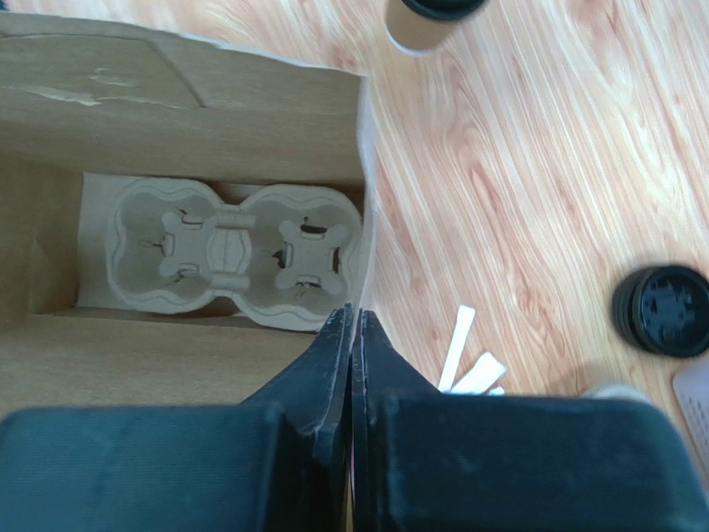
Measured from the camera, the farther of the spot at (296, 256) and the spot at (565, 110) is the spot at (565, 110).
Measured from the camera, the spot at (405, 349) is 45.6 cm away.
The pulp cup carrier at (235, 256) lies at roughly 41.8 cm from the camera.
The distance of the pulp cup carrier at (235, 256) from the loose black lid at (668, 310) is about 41.4 cm.
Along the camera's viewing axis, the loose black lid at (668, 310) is 45.9 cm out.
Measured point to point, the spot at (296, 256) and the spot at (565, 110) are 31.9 cm apart.
